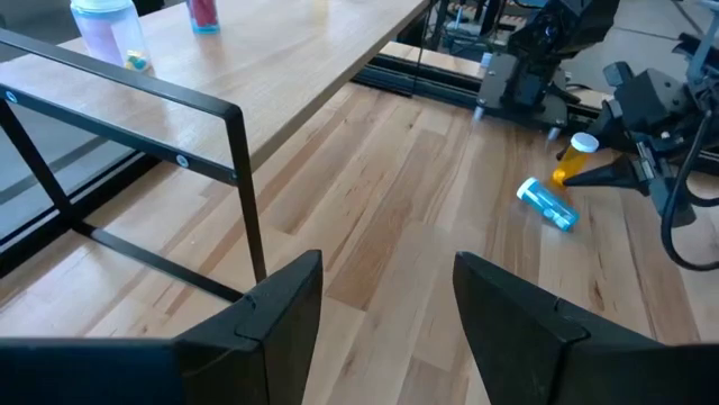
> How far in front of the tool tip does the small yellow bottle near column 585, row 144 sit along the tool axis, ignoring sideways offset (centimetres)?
29.5 cm.
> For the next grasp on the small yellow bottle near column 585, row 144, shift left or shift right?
Right.
